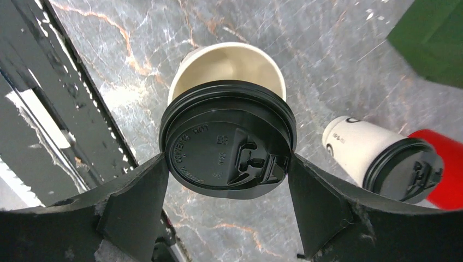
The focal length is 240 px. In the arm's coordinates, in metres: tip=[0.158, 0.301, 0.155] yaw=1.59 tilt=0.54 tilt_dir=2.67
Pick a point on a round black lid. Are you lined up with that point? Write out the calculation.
Round black lid: pixel (227, 137)
Spot straight below the gripper: (227, 158)
Gap right in the image ≈ -0.003 m
Gap up in the image ≈ 0.018 m
Image right, in the arm's axes = (cos(yaw), sin(yaw)) = (cos(1.59), sin(1.59)) = (-0.019, 1.000)
Image up, in the arm's axes = (-sin(yaw), cos(yaw)) = (-1.000, -0.019)
Move = gap right × image right + gap up × image up = -0.003 × (-0.019, 1.000) + 0.018 × (-1.000, -0.019) = (-0.018, -0.003) m
Goal = tip + move = (0.158, 0.301) + (-0.018, -0.003) = (0.140, 0.298) m
Distance to move = √((-0.018)² + (-0.003)²) = 0.018 m
Lined up (within 0.02 m)? 0.018 < 0.02, so yes
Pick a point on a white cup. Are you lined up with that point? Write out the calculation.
White cup: pixel (225, 61)
Spot straight below the gripper: (227, 158)
Gap right in the image ≈ 0.037 m
Gap up in the image ≈ 0.040 m
Image right, in the arm's axes = (cos(yaw), sin(yaw)) = (cos(1.59), sin(1.59)) = (-0.019, 1.000)
Image up, in the arm's axes = (-sin(yaw), cos(yaw)) = (-1.000, -0.019)
Move = gap right × image right + gap up × image up = 0.037 × (-0.019, 1.000) + 0.040 × (-1.000, -0.019) = (-0.041, 0.036) m
Goal = tip + move = (0.158, 0.301) + (-0.041, 0.036) = (0.117, 0.337) m
Distance to move = √((-0.041)² + 0.036²) = 0.055 m
Lined up (within 0.02 m)? 0.055 ≥ 0.02, so no
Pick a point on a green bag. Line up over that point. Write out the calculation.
Green bag: pixel (425, 36)
Spot straight below the gripper: (227, 158)
Gap right in the image ≈ 0.256 m
Gap up in the image ≈ 0.067 m
Image right, in the arm's axes = (cos(yaw), sin(yaw)) = (cos(1.59), sin(1.59)) = (-0.019, 1.000)
Image up, in the arm's axes = (-sin(yaw), cos(yaw)) = (-1.000, -0.019)
Move = gap right × image right + gap up × image up = 0.256 × (-0.019, 1.000) + 0.067 × (-1.000, -0.019) = (-0.072, 0.255) m
Goal = tip + move = (0.158, 0.301) + (-0.072, 0.255) = (0.086, 0.556) m
Distance to move = √((-0.072)² + 0.255²) = 0.265 m
Lined up to begin with (within 0.02 m)? 0.265 ≥ 0.02, so no
